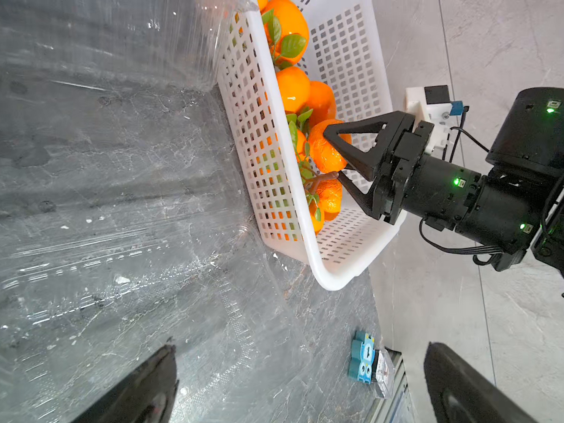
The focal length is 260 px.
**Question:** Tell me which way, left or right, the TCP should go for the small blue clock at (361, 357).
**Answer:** right

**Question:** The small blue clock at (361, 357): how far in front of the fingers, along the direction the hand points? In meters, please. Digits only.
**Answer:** 0.216

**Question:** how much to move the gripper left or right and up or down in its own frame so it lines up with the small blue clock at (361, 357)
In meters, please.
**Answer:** right 0.097, down 0.294

